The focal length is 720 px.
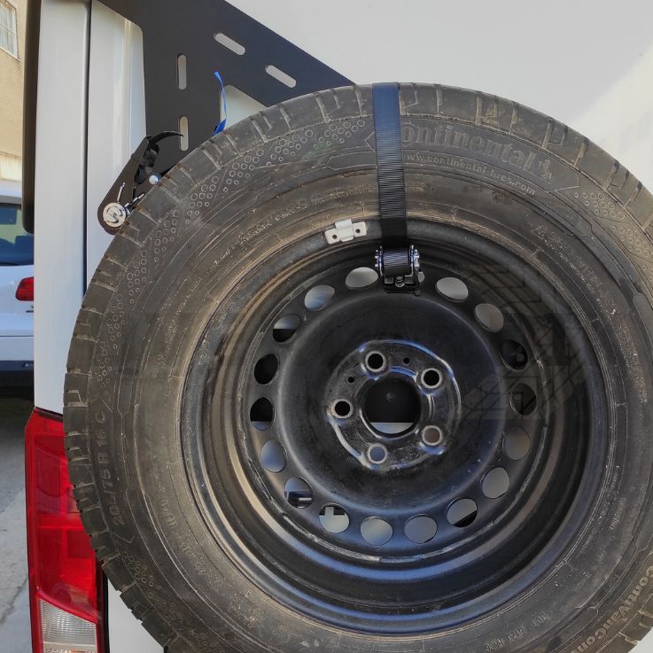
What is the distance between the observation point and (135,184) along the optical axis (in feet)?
4.16

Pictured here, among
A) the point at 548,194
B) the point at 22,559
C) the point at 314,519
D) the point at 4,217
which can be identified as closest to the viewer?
the point at 548,194

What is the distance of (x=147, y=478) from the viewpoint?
1124mm

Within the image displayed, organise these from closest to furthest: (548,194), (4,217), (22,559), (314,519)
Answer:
(548,194), (314,519), (22,559), (4,217)

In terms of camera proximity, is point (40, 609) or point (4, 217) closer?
point (40, 609)

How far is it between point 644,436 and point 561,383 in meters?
0.16

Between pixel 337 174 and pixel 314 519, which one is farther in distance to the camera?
pixel 314 519

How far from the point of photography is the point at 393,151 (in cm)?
108

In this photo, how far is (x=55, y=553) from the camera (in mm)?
1399

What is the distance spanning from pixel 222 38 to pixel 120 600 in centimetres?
103

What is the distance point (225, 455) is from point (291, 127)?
54 centimetres

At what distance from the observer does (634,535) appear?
1.09 metres

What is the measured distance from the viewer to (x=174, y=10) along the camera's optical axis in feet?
4.13

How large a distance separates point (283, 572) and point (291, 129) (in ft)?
2.33

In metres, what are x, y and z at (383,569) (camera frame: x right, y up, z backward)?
(0.10, -0.42, -1.22)

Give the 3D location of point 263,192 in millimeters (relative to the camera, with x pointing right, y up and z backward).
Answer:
(-94, 200, -1098)

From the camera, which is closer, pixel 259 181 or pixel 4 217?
pixel 259 181

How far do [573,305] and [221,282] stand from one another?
0.54m

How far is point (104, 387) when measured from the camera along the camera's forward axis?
113 cm

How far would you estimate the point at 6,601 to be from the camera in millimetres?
3524

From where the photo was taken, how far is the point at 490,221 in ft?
3.58

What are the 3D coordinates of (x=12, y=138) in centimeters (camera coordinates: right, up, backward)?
(-901, 539, -2146)

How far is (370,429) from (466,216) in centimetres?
43
